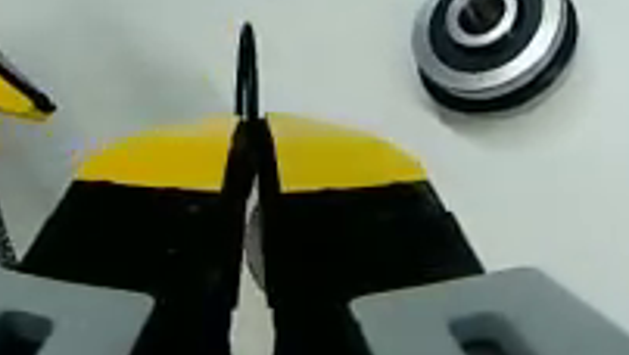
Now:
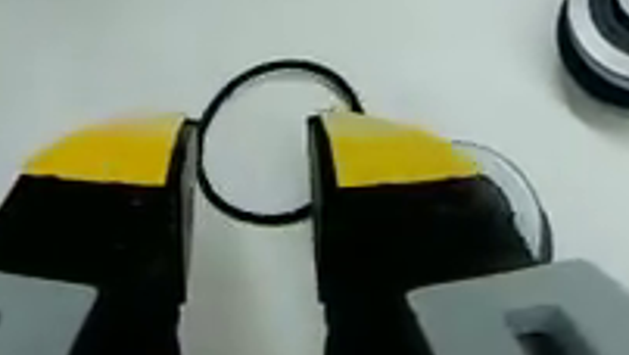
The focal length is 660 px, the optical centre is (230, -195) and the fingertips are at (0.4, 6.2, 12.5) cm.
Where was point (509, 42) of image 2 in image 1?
[391, 73]
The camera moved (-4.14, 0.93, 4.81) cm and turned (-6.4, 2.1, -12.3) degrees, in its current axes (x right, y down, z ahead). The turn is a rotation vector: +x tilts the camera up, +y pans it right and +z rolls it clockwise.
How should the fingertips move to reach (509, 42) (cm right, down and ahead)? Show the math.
In image 1: (391, 73)
Lens distortion: too large to triangulate
Depth by eye ≈ 14.0 cm
Right of the camera ≈ 6.6 cm
Down from the camera ≈ 5.6 cm
Offset = (right, down, depth) − fingertips = (6.6, 5.6, 14.0) − (0.4, 6.2, 12.5) = (6.2, -0.6, 1.5) cm
Between the fingers? no
